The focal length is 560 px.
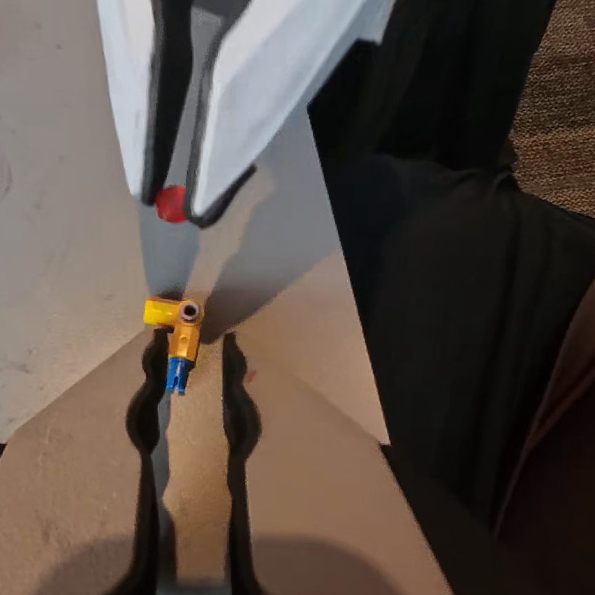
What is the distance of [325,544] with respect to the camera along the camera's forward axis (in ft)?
0.244

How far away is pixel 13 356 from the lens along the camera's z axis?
0.460 feet

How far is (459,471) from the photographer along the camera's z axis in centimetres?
25.0

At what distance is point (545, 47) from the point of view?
1.214 meters

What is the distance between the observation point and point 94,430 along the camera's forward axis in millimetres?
90

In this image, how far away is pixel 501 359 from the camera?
0.887 ft

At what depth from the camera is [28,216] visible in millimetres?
157

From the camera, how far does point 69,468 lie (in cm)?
8.1
